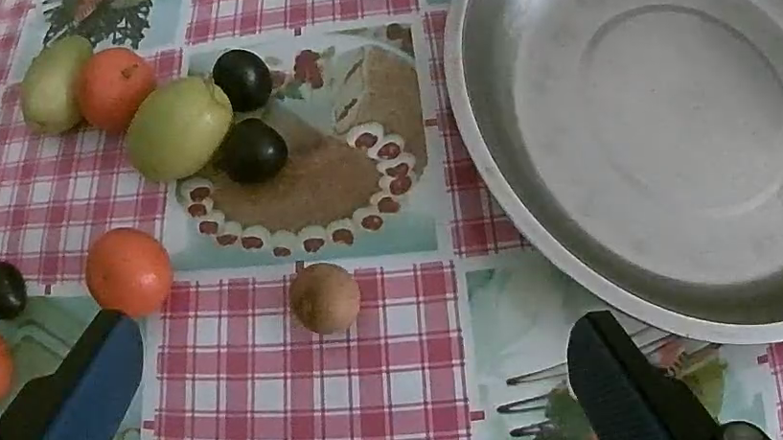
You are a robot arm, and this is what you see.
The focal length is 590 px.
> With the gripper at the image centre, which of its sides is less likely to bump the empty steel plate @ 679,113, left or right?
Left.
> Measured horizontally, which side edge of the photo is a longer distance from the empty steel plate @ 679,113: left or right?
Left.
